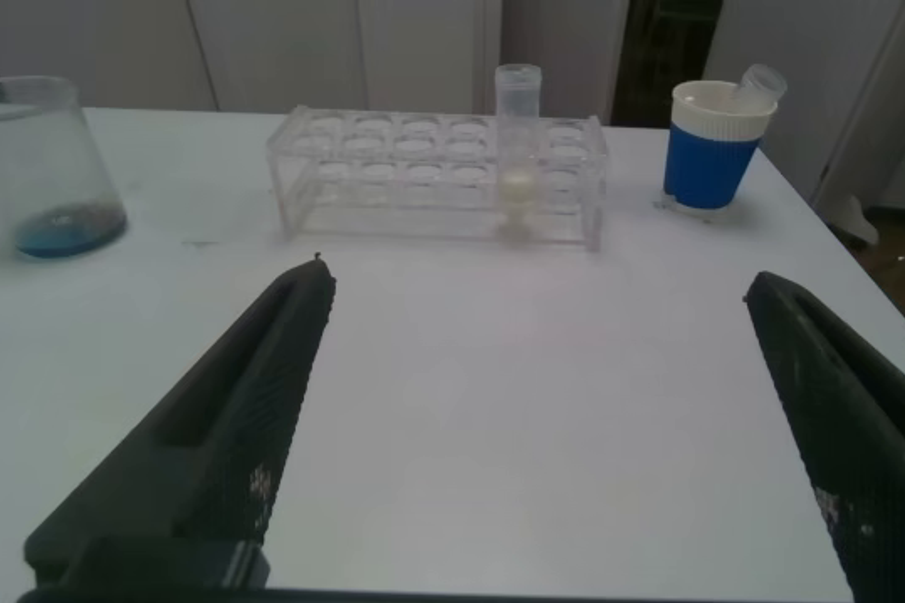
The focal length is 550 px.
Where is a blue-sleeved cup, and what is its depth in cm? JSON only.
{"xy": [721, 115], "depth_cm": 39.4}
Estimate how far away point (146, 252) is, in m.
0.396
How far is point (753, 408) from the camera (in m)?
0.300
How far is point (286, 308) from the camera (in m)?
0.105
